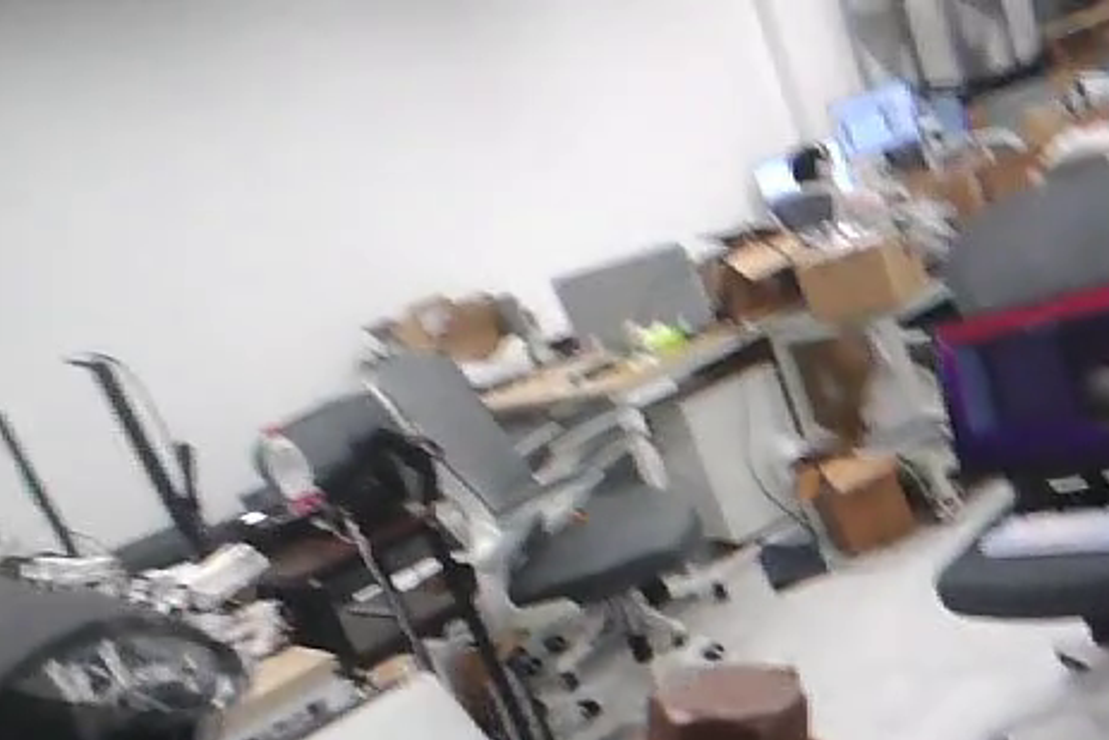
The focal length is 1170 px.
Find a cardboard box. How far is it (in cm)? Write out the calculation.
Position in the image: (853, 492)
Edges: (841, 458), (871, 549)
Size in pixels = √((871 - 841)² + (549 - 458)²) = 96 px
Physical size ≈ 30.1 cm
Distance = focal length · physical size / size in pixels = 1170 · 30.1 / 96 = 366.8 cm
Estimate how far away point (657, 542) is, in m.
2.76
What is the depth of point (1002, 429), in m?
2.24
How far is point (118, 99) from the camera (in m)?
3.98
